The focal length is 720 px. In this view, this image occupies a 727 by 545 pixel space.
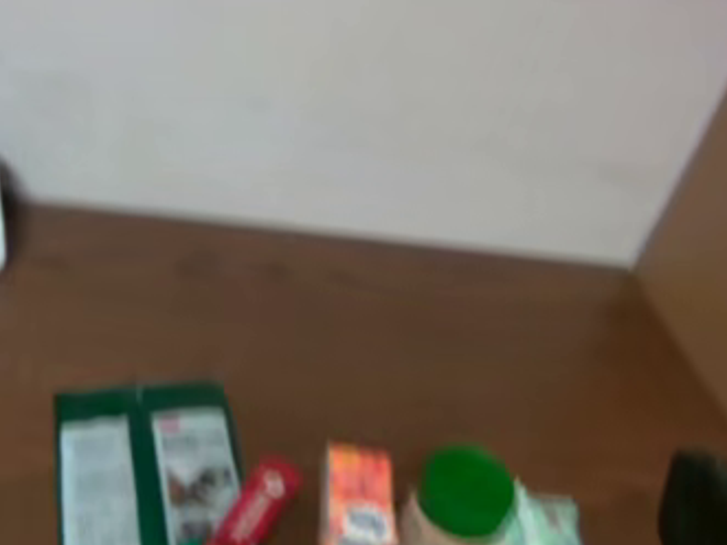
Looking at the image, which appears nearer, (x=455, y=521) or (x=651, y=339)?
(x=455, y=521)

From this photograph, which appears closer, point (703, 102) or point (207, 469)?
point (207, 469)

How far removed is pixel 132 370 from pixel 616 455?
441mm

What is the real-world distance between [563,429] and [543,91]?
339 millimetres

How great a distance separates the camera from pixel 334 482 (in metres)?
0.537

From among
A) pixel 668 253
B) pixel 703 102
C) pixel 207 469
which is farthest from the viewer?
pixel 668 253

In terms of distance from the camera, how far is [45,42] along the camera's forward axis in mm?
647

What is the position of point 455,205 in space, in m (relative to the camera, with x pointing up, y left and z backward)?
(0.077, -0.103, -0.831)

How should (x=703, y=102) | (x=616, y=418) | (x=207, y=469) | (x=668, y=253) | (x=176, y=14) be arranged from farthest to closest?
(x=668, y=253), (x=703, y=102), (x=616, y=418), (x=176, y=14), (x=207, y=469)

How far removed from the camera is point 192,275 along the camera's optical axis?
2.376 ft

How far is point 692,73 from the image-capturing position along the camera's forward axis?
0.765m

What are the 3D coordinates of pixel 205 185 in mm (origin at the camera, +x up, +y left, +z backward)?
(96, 175, -770)

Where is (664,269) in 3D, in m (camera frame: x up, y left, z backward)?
(0.004, -0.345, -0.865)

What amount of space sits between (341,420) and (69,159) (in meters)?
0.399

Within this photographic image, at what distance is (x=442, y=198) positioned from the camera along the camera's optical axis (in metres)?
0.822

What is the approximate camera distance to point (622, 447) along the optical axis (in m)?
0.683

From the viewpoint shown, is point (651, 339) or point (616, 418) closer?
point (616, 418)

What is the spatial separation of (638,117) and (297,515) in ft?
1.797

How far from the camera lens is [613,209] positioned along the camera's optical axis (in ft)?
2.838

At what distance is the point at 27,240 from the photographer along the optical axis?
0.702 metres

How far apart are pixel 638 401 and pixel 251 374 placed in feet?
1.266

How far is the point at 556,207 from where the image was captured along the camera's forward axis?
85.4 cm

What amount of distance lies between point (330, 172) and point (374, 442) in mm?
308
